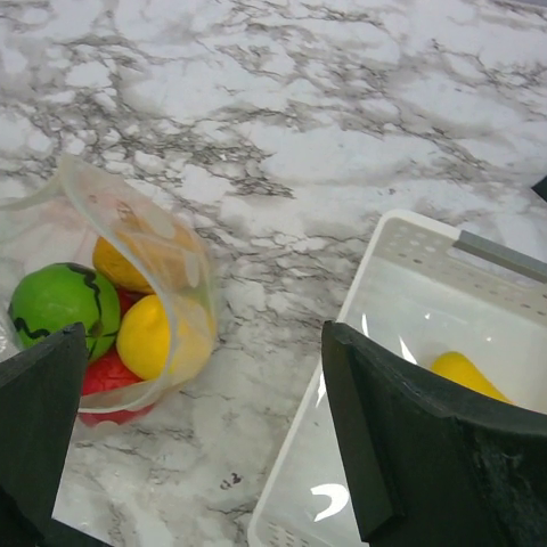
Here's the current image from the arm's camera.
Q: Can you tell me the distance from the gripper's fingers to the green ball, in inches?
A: I'd put it at 7.5 inches.
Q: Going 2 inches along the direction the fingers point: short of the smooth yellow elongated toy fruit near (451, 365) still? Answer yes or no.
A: yes
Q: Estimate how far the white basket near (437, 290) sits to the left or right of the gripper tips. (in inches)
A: It comes to 8.6 inches to the right.
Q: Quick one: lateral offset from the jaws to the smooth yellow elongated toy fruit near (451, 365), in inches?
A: 7.9 inches to the right.
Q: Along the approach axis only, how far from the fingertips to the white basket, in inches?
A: Roughly 7.5 inches.
